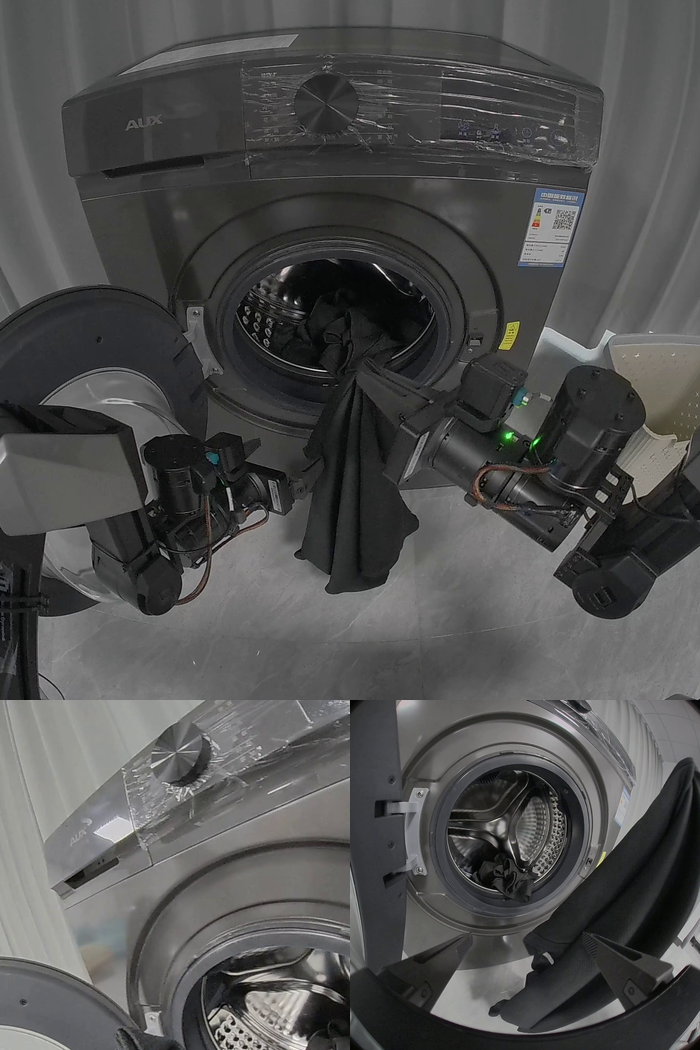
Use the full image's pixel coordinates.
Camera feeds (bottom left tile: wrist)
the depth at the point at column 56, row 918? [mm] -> About 1197 mm from the camera.
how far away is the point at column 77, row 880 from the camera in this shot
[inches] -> About 15.0 in.
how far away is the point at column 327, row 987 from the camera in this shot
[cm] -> That's 47.4 cm.
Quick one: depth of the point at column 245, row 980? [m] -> Depth: 0.596 m.
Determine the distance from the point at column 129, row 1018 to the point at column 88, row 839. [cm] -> Somewhere around 25.7 cm.
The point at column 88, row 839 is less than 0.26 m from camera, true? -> no
